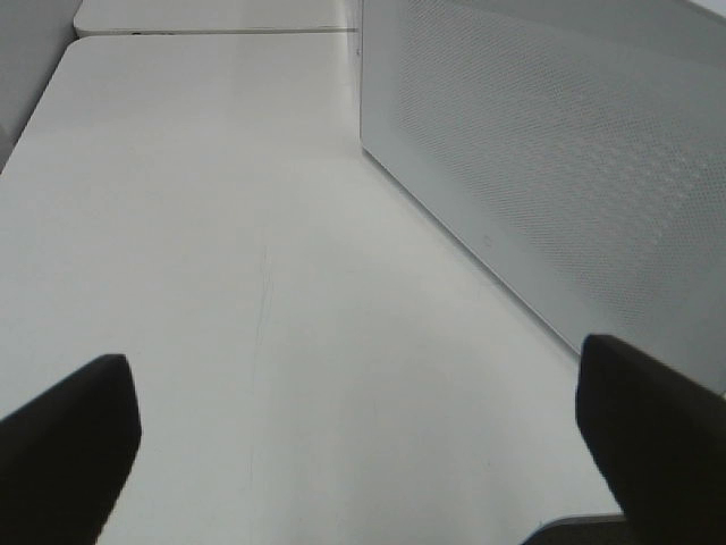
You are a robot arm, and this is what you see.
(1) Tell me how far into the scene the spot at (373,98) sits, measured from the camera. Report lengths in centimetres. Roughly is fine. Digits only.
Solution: 49
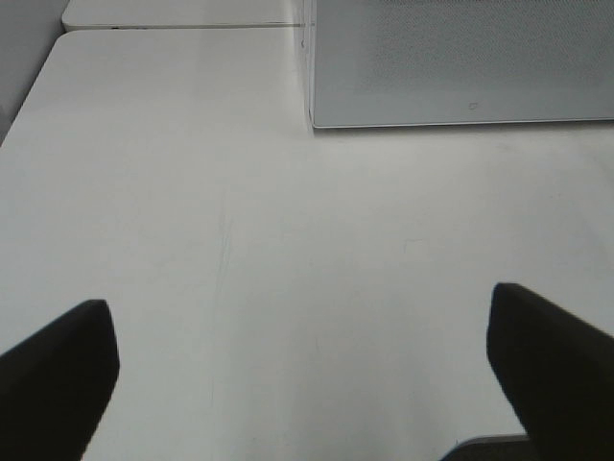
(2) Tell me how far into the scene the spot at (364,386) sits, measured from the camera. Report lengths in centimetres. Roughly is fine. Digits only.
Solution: 35
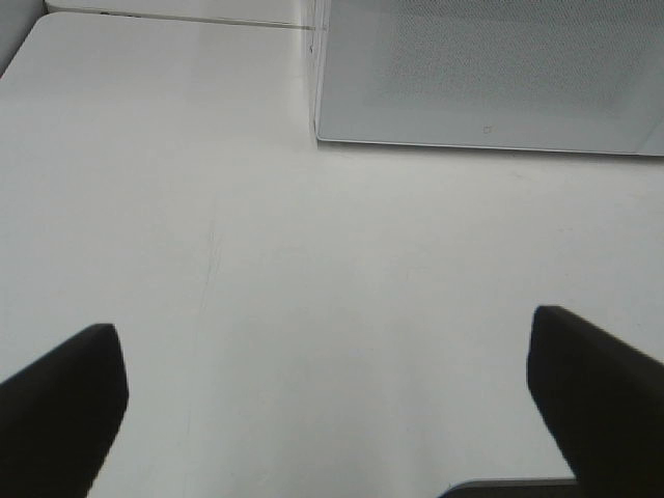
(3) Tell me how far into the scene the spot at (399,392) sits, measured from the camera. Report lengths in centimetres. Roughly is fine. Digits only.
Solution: 38
